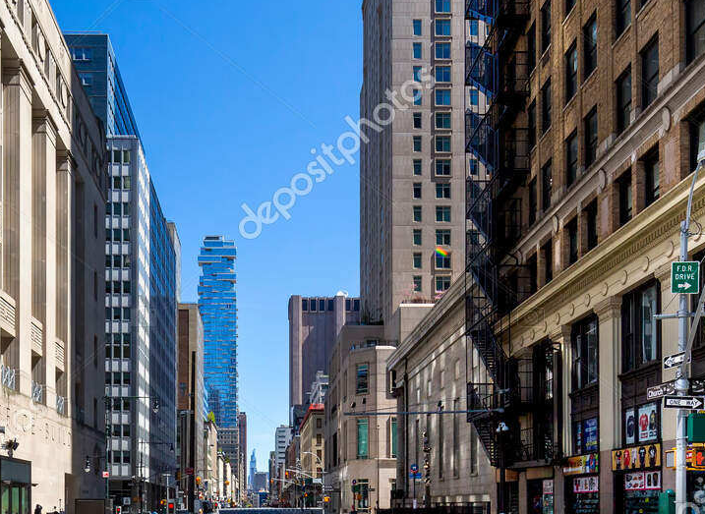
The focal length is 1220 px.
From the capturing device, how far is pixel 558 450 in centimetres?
5391

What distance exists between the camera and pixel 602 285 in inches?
1855

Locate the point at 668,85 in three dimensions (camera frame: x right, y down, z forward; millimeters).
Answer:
(10013, -5471, 40055)

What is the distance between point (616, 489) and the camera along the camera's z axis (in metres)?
45.7

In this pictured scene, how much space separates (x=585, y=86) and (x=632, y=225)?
35.0 ft

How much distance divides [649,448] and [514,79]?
87.8 ft

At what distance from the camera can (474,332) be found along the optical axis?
6914 cm

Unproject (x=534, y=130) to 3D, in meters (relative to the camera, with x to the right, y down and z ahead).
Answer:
(8.88, -6.22, 61.18)

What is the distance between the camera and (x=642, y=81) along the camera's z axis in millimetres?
43648

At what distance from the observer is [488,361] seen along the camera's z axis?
2663 inches

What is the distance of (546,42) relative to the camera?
192 feet

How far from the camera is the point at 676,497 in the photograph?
106ft

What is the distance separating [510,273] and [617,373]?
65.3ft

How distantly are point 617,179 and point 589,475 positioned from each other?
11878 mm

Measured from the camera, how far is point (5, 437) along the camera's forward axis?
61.9 metres

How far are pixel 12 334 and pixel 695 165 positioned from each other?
4277 centimetres

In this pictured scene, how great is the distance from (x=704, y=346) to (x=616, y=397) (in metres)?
9.51

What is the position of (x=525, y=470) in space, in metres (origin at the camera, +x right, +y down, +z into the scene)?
(8.52, 10.59, 61.13)
